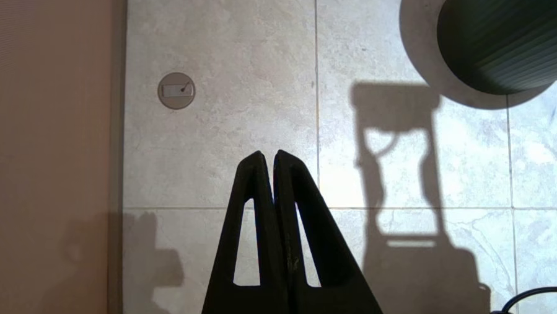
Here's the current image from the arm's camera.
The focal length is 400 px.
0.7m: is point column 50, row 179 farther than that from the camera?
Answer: no
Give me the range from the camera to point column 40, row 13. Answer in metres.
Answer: 0.370m
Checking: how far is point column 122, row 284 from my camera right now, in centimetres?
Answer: 57.3cm
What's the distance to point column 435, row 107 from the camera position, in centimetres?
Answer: 67.2cm
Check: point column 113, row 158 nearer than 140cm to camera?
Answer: yes
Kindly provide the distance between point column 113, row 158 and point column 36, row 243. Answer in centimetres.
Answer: 21.8cm
